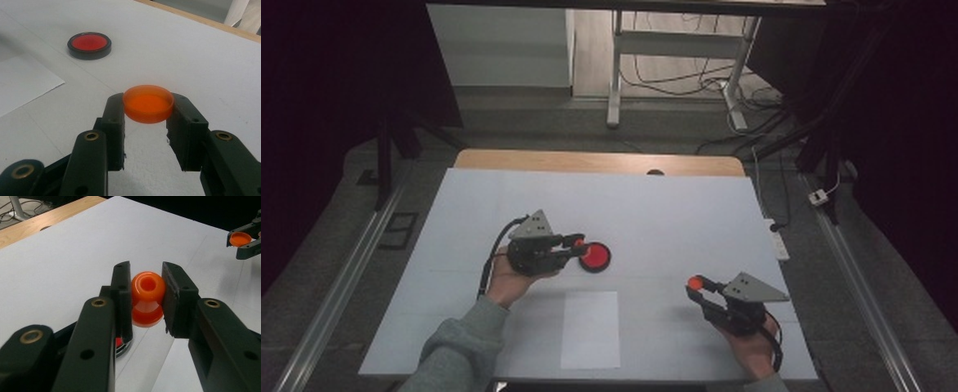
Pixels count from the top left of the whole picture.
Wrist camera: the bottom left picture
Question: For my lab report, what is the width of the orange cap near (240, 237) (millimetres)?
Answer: 29 mm

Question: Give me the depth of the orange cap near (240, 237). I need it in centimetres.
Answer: 25.1 cm

